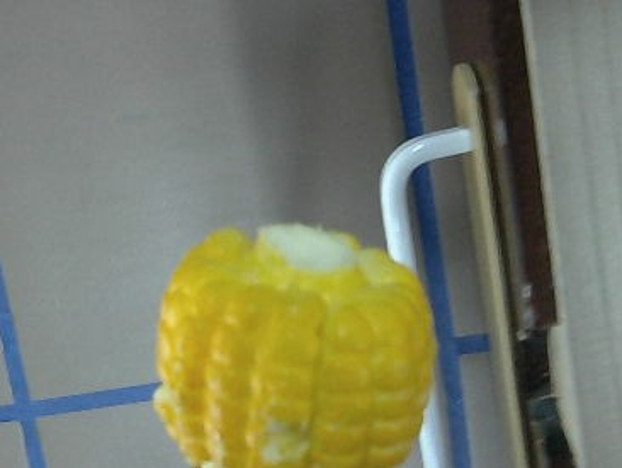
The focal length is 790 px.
In this picture, how far from the camera is pixel (226, 60) in mm?

412 millimetres.

Taking depth into account, what's the distance between pixel (223, 206) and pixel (38, 43) in mm?

133 millimetres.

Distance of pixel (485, 429) from the lens in mm?

458 millimetres.

Roughly how much farther back than pixel (510, 208) is pixel (38, 43) in mm?

167 millimetres.

Is pixel (56, 448) at less than 300 millimetres from the camera? Answer yes or no.

No.

What's the camera's distance to pixel (282, 453) in mm?

130 millimetres.

Say the depth of pixel (223, 206). (in mm)

428 millimetres.

